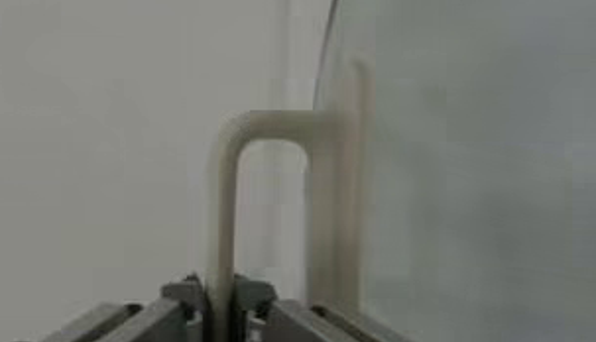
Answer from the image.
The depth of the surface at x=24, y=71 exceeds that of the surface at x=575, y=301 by 0.204 m.
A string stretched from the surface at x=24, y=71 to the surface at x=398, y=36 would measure 0.278 m.
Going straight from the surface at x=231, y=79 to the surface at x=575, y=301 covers 0.318 m.
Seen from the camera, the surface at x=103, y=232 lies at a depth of 0.484 m.
